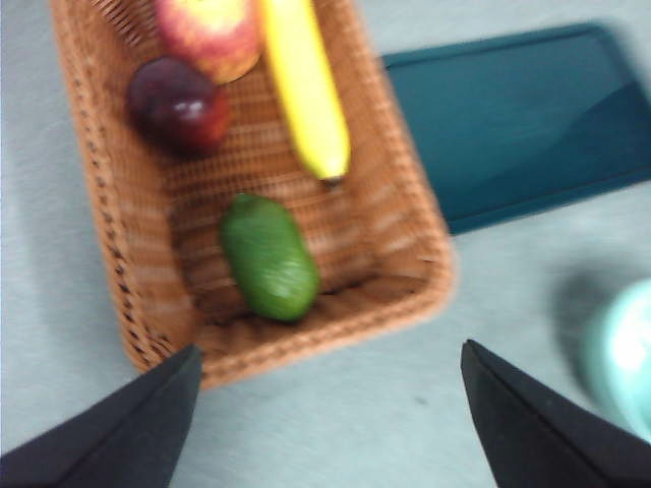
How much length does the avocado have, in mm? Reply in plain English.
Approximately 85mm.
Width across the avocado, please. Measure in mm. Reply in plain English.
48mm
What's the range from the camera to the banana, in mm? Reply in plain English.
That's 308mm.
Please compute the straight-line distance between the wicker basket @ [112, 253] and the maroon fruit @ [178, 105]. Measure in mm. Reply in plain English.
Straight line: 95mm.
